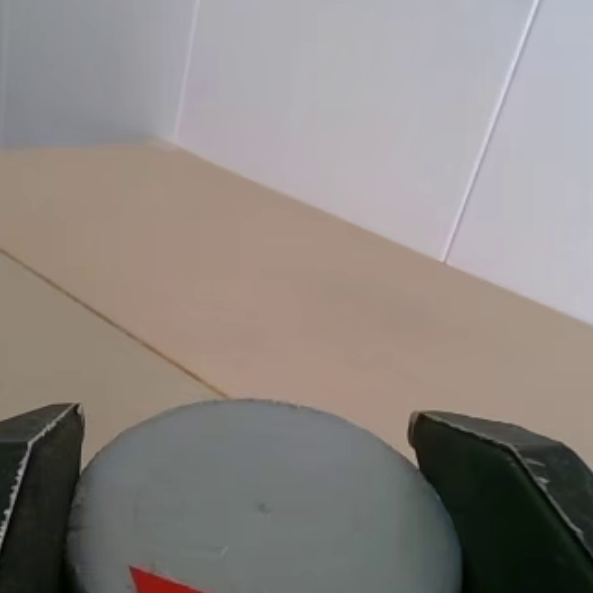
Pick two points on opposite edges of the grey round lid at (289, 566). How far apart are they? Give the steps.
True span ≈ 4.2 cm
Edge pixels: (68, 560), (458, 572)
Span in pixels = sqrt((458 - 68)^2 + (572 - 560)^2) = 390 px
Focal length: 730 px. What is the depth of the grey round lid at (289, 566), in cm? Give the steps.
Distance from the camera = focal length * true span / span in pixels = 730 * 4.2 / 390 = 7.9 cm
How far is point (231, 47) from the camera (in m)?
0.827
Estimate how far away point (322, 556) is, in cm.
7.9
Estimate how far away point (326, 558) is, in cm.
7.9
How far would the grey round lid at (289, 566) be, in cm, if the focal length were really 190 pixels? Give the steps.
Distance from the camera = focal length * true span / span in pixels = 190 * 4.2 / 390 = 2.0 cm
